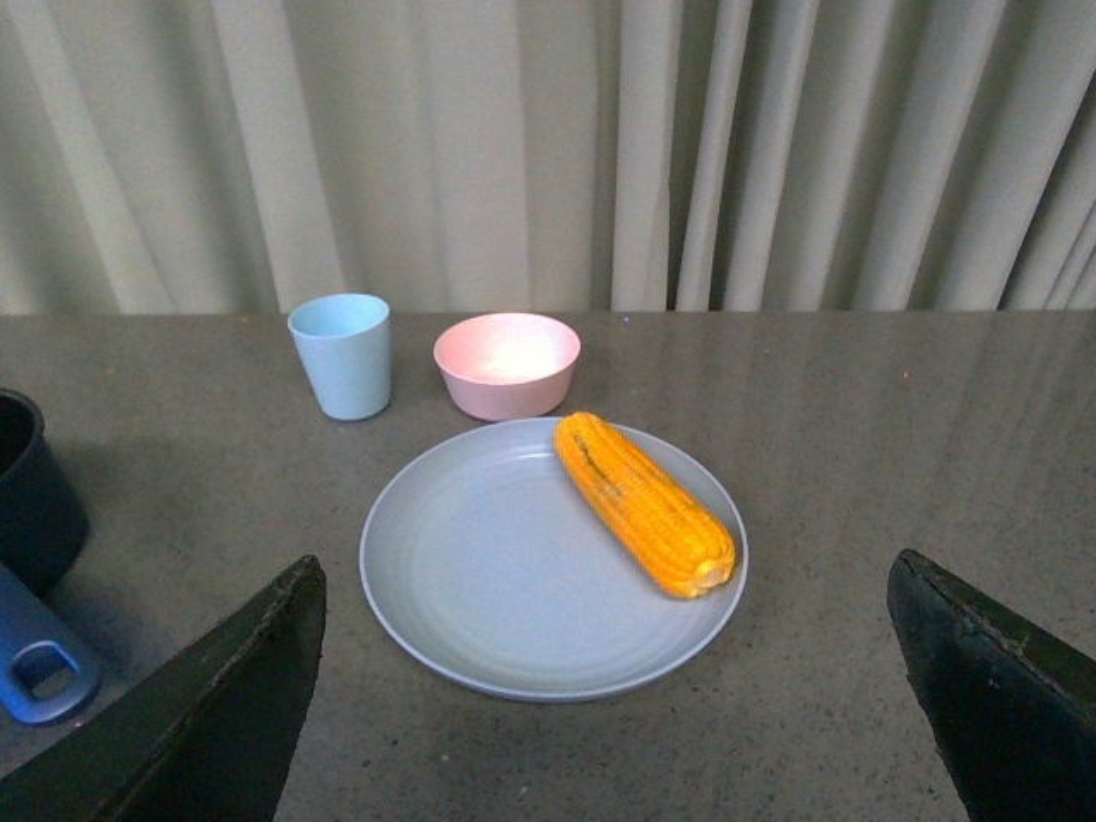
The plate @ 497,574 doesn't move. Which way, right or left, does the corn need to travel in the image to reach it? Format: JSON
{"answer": "left"}
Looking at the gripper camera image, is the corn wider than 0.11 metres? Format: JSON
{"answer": false}
